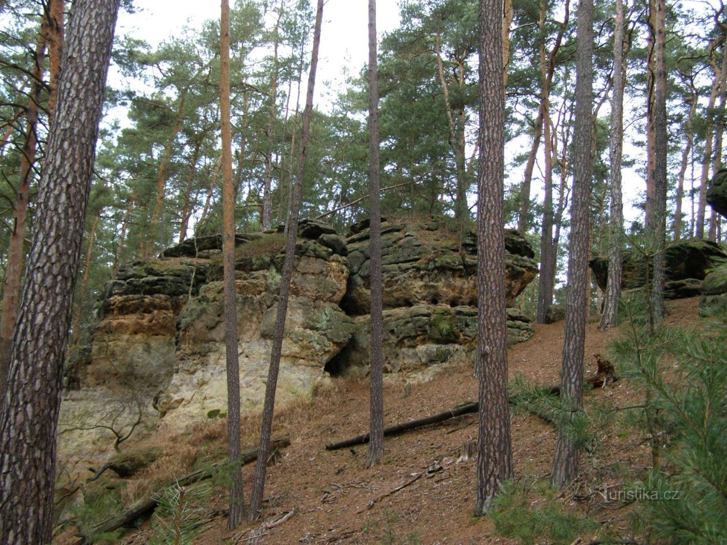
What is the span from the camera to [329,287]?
16.6 metres

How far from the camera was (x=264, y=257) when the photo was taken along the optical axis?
16.3 metres

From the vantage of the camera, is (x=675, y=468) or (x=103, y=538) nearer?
(x=675, y=468)

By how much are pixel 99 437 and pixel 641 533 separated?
15.1 metres

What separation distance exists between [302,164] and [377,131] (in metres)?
1.96

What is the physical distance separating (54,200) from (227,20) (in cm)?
728

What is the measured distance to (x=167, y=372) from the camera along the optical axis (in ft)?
54.1

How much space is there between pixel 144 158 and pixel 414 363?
14942mm

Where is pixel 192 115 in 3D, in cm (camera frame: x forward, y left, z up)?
(1972, 631, 577)

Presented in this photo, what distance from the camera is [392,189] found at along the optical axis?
19.9m

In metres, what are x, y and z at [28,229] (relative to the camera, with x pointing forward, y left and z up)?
(17.32, 10.87, 1.39)

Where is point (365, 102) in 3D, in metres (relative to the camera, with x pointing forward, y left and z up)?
(25.28, -0.08, 7.97)

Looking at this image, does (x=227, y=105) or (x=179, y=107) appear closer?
(x=227, y=105)

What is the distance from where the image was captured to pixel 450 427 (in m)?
11.5

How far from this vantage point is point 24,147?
9243mm

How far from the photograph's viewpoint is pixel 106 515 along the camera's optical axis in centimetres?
1042

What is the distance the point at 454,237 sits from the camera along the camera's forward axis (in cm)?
1794

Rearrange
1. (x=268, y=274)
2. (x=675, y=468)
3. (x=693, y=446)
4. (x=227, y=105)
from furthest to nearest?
(x=268, y=274) > (x=227, y=105) > (x=675, y=468) > (x=693, y=446)

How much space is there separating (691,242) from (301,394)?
11644mm

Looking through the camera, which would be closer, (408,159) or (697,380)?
(697,380)

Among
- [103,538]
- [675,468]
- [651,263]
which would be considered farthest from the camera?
[103,538]

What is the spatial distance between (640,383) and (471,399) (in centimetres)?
1039

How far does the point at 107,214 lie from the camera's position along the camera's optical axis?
24.5m
